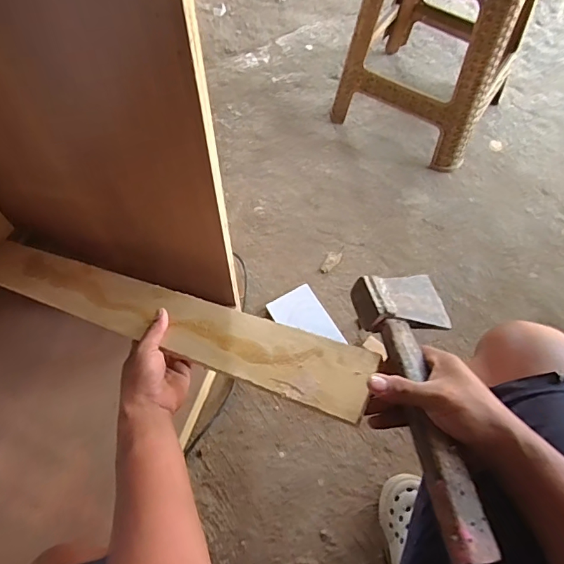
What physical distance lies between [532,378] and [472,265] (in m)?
0.532

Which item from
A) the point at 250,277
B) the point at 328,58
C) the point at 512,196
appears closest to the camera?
the point at 250,277

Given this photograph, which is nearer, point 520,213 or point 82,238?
point 82,238

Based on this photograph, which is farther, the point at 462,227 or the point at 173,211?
the point at 462,227

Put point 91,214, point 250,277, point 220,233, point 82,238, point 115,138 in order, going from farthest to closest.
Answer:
point 250,277 → point 82,238 → point 91,214 → point 220,233 → point 115,138

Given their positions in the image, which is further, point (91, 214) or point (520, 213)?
point (520, 213)

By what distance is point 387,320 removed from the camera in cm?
50.6

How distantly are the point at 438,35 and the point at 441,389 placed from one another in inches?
46.77

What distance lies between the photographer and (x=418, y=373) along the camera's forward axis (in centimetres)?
47.5

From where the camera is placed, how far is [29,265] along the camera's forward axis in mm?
747

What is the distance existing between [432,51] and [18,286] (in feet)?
3.947

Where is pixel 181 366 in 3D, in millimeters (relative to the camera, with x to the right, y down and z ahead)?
(-134, 108, 604)

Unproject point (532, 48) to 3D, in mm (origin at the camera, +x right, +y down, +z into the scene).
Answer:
(731, -687, 1271)

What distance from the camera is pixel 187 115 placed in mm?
402

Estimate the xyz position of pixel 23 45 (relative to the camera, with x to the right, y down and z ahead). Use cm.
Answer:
(-24.3, -22.2, 39.7)

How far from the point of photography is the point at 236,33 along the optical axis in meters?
1.306

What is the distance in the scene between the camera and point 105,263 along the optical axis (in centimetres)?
86.4

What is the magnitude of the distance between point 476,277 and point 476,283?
1.4 cm

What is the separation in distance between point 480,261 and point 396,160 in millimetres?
312

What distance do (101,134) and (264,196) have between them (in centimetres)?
58.3

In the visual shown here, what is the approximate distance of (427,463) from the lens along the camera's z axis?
43.4 centimetres

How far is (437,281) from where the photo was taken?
3.184ft

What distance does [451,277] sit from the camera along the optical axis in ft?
3.179
